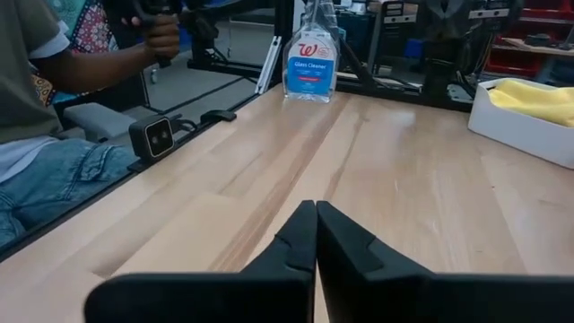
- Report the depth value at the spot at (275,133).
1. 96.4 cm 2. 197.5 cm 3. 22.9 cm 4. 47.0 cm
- 4
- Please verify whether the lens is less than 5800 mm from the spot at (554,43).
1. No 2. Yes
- 2
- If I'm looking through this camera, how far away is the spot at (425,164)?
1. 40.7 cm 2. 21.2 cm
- 1
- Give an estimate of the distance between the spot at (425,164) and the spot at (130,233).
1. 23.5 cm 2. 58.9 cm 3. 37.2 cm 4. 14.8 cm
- 3
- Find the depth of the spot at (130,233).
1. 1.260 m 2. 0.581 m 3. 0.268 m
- 3
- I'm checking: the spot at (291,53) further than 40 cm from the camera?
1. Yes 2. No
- 1
